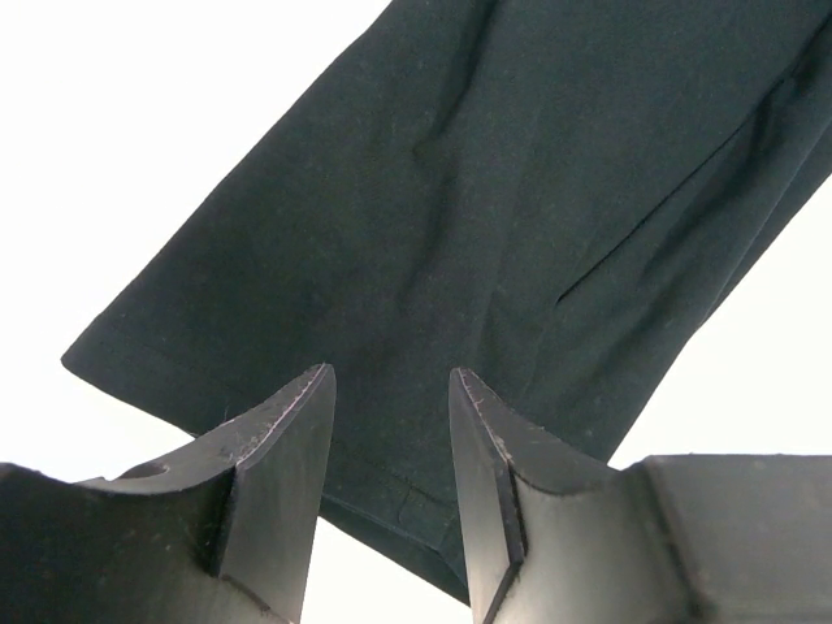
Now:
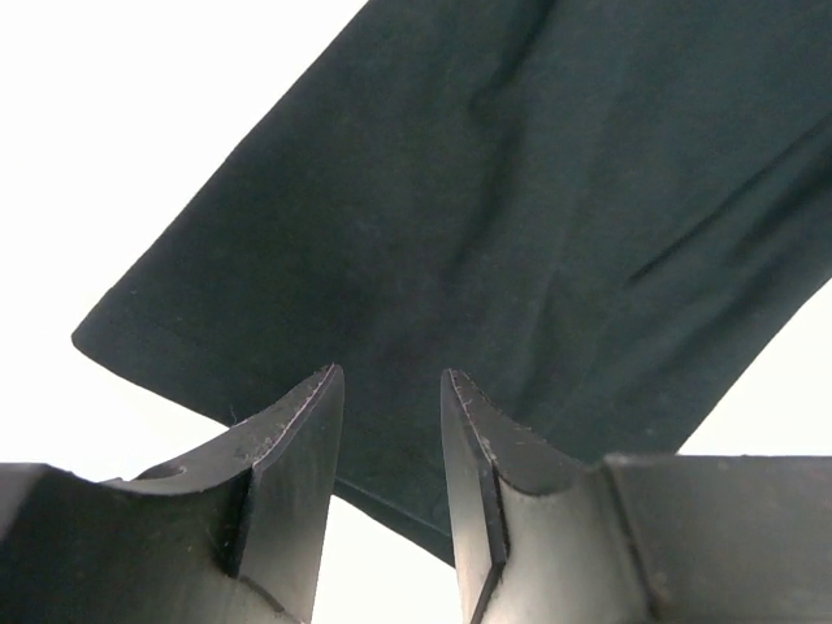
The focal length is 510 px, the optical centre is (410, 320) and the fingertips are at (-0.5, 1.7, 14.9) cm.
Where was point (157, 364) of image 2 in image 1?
[143, 382]
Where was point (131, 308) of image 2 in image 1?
[121, 330]
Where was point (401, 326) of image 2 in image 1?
[361, 344]
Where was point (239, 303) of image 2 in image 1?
[218, 324]
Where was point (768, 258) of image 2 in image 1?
[673, 275]
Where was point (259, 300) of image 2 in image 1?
[235, 322]
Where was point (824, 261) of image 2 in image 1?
[717, 276]
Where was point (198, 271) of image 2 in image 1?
[181, 295]
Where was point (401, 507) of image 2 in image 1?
[368, 513]
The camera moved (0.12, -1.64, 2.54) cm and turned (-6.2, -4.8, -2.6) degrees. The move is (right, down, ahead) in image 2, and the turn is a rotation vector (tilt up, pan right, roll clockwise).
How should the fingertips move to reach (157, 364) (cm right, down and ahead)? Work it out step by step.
Same point in image 1: (143, 382)
Lens distortion: small
With the camera's turn undone = (143, 382) rotated by (6.2, 4.8, 2.6) degrees = (195, 315)
Shift in y = 315 - 364 = -49 px
Pixels from centre = 315 - 320 = -5 px
Depth = (focal length × move down - pixels from centre × move ahead) / shift = (510 × (-1.64) - (-5) × 2.54) / (-49) = (-836.4 - (-12.7)) / (-49) = -823.7 / (-49) = 16.8 cm
Right of the camera = (x - centre x) × depth / focal length = (157 - 410) × 16.8 / 510 = -8.3 cm
Down from the camera = (y - centre y) × depth / focal length = (364 - 320) × 16.8 / 510 = 1.4 cm
From the fingertips = (right, down, depth) - fingertips = (-8.3, 1.4, 16.8) - (-0.5, 1.7, 14.9) = (-7.8, -0.3, 1.9) cm
Would closing now pinch that exact spot? no
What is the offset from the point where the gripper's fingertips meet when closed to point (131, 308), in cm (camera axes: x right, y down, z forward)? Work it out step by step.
Same point in image 1: (121, 330)
Lens distortion: small
With the camera's turn undone = (121, 330) rotated by (6.2, 4.8, 2.6) degrees = (175, 264)
Shift in x = 175 - 131 = 44 px
Pixels from centre = 175 - 410 = -235 px
Depth = (focal length × move right - pixels from centre × move ahead) / shift = (510 × 0.12 - (-235) × 2.54) / 44 = (61.2 - (-596.9)) / 44 = 658.1 / 44 = 15.0 cm
Right of the camera = (x - centre x) × depth / focal length = (131 - 410) × 15.0 / 510 = -8.2 cm
Down from the camera = (y - centre y) × depth / focal length = (308 - 320) × 15.0 / 510 = -0.4 cm
From the fingertips = (right, down, depth) - fingertips = (-8.2, -0.4, 15.0) - (-0.5, 1.7, 14.9) = (-7.7, -2.1, 0.1) cm
Would closing now pinch that exact spot? no
